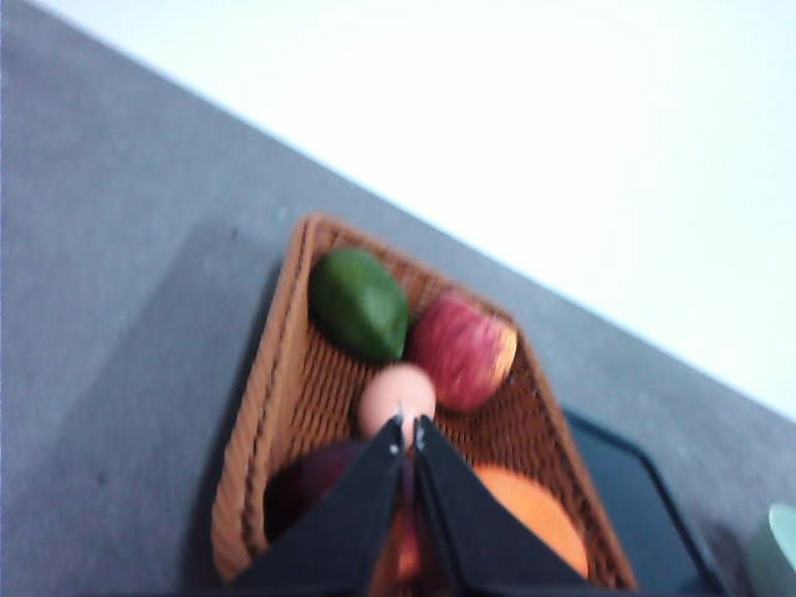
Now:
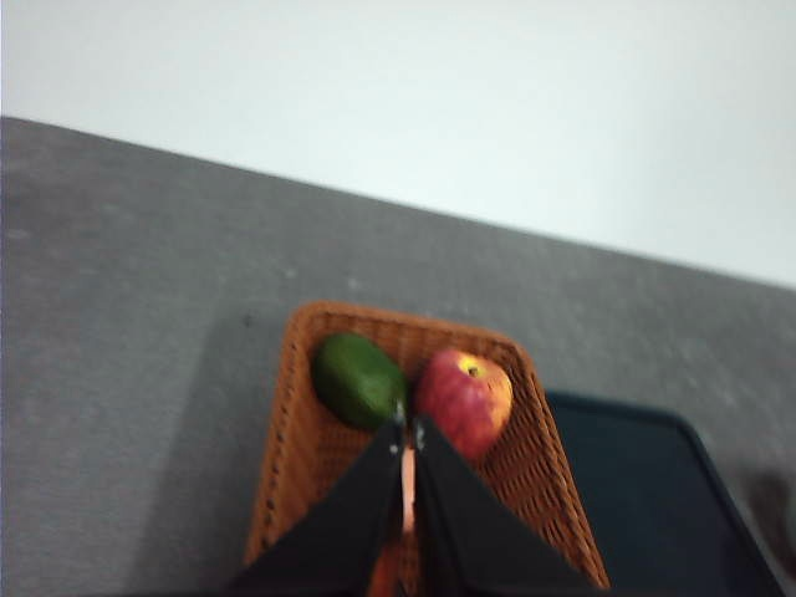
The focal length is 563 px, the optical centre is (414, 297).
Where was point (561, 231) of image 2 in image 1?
[533, 272]
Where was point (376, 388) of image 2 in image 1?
[381, 304]
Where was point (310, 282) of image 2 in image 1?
hidden
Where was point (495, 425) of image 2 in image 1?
[497, 373]
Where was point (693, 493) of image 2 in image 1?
[657, 515]
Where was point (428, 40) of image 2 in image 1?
[461, 45]
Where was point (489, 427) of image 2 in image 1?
[491, 372]
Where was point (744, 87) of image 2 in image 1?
[721, 175]
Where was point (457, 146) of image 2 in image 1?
[459, 157]
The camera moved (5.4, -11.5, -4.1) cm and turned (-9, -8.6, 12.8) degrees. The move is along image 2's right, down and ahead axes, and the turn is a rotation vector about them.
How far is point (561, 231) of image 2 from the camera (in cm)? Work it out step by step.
Match in image 1: (533, 272)
Lens distortion: small
With the camera's turn undone = (533, 272) rotated by (9, 8.6, -12.8) degrees = (609, 142)
Parallax in y = 142 − 231 = -89 px
Pixels from centre = 142 − 297 = -155 px
Depth = (focal length × move down − pixels from centre × move ahead) ÷ parallax = (563 × (-11.5) − (-155) × (-4.1)) ÷ (-89) = (-6474.5 − 635.5) ÷ (-89) = -7110 ÷ (-89) = 79.9 cm
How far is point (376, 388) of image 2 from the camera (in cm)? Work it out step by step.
Match in image 1: (381, 304)
Lens distortion: small
With the camera's turn undone = (381, 304) rotated by (9, 8.6, -12.8) degrees = (458, 213)
Parallax in y = 213 − 388 = -175 px
Pixels from centre = 213 − 297 = -84 px
Depth = (focal length × move down − pixels from centre × move ahead) ÷ parallax = (563 × (-11.5) − (-84) × (-4.1)) ÷ (-175) = (-6474.5 − 344.4) ÷ (-175) = -6818.9 ÷ (-175) = 39.0 cm
